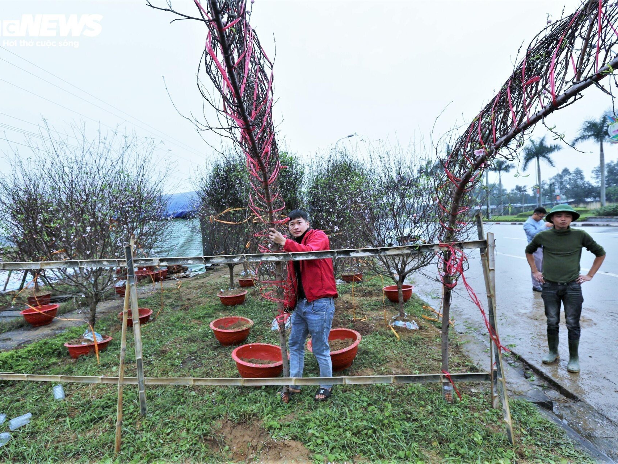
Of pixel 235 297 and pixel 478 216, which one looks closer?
pixel 478 216

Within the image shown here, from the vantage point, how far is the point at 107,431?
2561 mm

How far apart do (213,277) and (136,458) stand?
8393mm

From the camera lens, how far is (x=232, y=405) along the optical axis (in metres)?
2.77

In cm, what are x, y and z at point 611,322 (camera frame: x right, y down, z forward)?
(445, 132, 463)

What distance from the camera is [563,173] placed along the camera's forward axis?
193 feet

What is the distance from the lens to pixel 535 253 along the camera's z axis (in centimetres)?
677

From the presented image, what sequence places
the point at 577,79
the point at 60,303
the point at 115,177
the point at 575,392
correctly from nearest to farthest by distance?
the point at 577,79 → the point at 575,392 → the point at 115,177 → the point at 60,303

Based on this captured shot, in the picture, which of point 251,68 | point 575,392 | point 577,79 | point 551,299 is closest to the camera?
point 577,79

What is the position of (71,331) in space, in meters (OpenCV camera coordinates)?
(-4.01, 1.69, 5.00)

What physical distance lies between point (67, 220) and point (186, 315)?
2.60m

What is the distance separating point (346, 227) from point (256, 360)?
12.1 ft

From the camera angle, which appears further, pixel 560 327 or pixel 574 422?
pixel 560 327

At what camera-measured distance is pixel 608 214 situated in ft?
74.0

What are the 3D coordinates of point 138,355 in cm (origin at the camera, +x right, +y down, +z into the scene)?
(-143, 103, 251)

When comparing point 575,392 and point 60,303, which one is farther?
point 60,303

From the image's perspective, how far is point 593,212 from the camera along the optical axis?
25.0 metres

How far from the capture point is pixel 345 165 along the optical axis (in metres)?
7.66

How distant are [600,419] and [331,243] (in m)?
5.15

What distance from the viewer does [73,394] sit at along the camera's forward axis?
3.19 meters

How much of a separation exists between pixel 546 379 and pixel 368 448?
230 cm

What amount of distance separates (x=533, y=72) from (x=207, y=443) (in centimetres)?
370

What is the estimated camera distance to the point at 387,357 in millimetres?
3779
